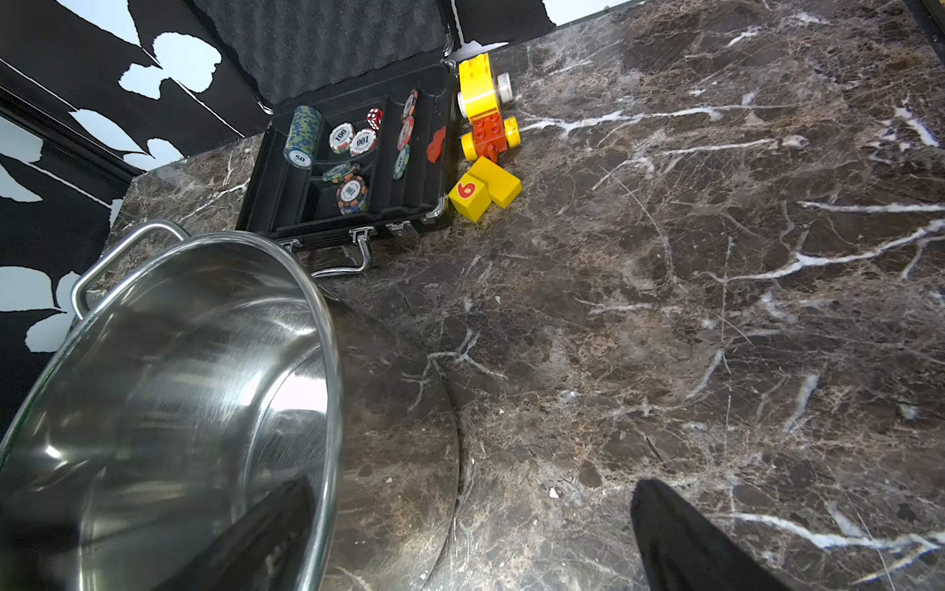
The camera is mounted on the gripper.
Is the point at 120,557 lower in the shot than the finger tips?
yes
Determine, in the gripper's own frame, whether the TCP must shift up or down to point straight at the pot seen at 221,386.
down
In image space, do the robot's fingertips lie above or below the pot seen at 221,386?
below
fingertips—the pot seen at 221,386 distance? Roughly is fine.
308 millimetres
